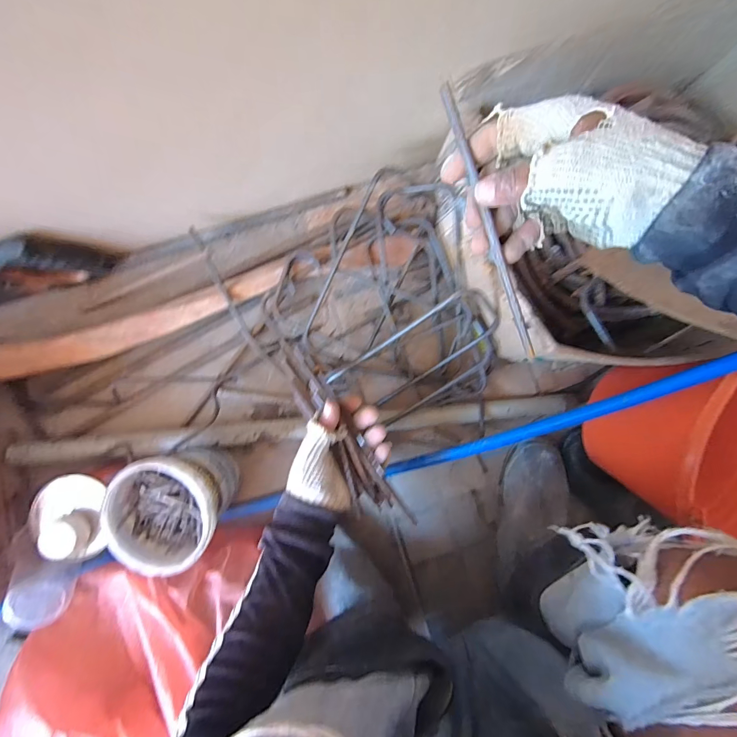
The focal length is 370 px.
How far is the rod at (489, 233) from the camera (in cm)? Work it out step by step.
Endpoints: (442, 84), (531, 359)
Real span ≈ 21.5 cm
Span in the image = √((531 - 442)² + (359 - 84)²) = 289 px
Distance from the camera = focal length × real span / span in the image = 370 × 21.5 / 289 = 27.5 cm
